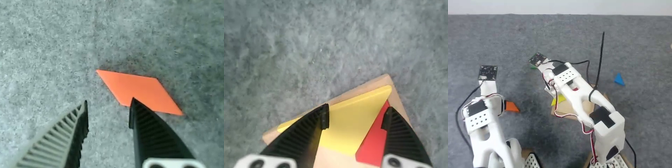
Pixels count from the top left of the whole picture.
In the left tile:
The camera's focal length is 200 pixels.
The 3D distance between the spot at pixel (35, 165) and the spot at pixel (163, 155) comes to 5.0 cm.
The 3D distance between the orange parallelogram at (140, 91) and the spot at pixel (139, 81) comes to 0.8 cm.
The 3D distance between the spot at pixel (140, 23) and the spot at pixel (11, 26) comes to 11.3 cm.
